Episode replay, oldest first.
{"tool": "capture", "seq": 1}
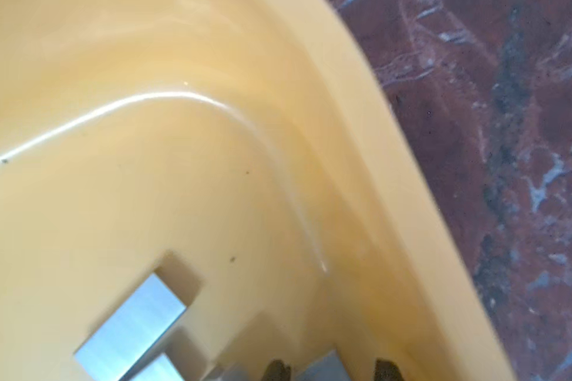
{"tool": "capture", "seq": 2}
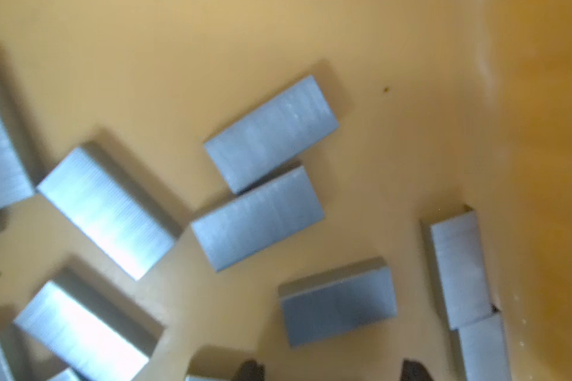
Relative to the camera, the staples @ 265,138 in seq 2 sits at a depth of 9 centimetres.
